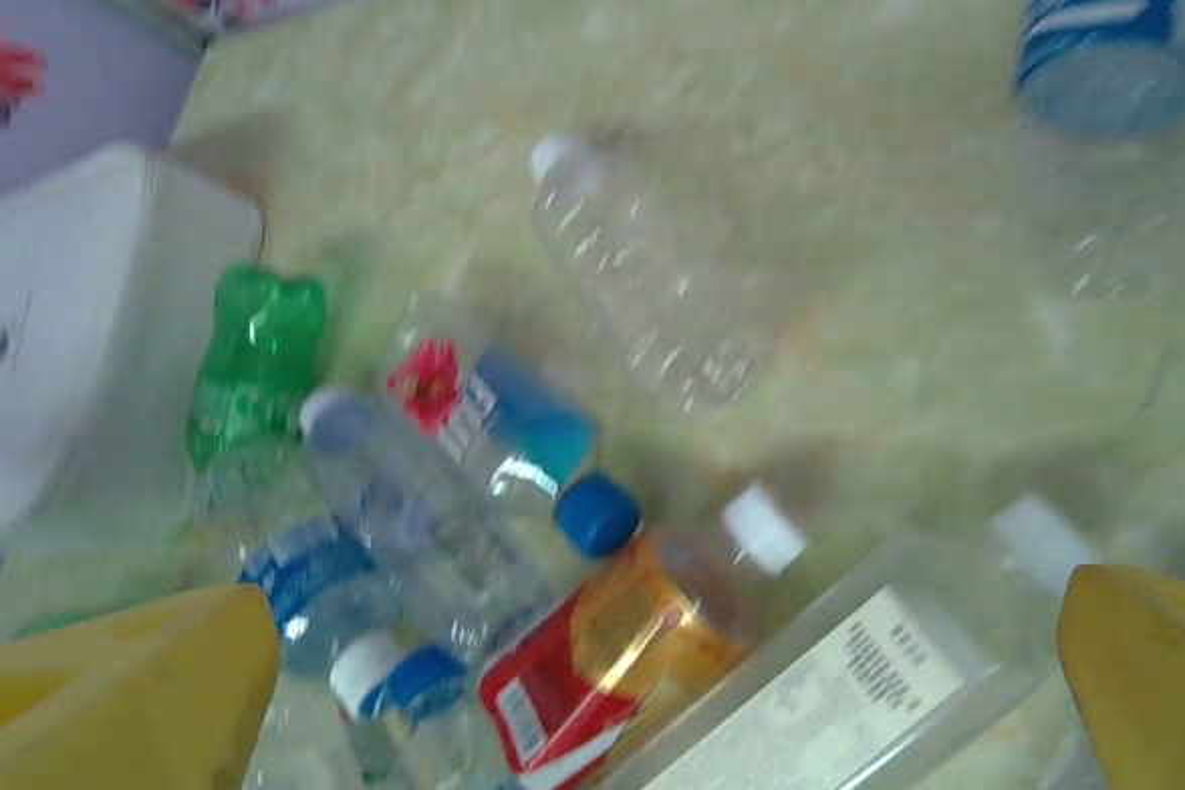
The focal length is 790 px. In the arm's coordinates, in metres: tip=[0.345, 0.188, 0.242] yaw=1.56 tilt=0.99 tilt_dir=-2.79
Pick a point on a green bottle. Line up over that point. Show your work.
Green bottle: at (256, 377)
Going straight down, the gripper lands at: (943, 659)
Gap right in the picture ≈ -0.341 m
Gap up in the picture ≈ 0.154 m
Picture right, in the arm's axes = (cos(yaw), sin(yaw)) = (cos(1.56), sin(1.56)) = (0.011, 1.000)
Picture up, in the arm's axes = (-sin(yaw), cos(yaw)) = (-1.000, 0.011)
Move = gap right × picture right + gap up × picture up = -0.341 × (0.011, 1.000) + 0.154 × (-1.000, 0.011) = (-0.158, -0.339) m
Target = tip + move = (0.345, 0.188) + (-0.158, -0.339) = (0.187, -0.151) m
Length of the move = √((-0.158)² + (-0.339)²) = 0.374 m
Lined up before moving (within 0.02 m)? 0.374 ≥ 0.02, so no
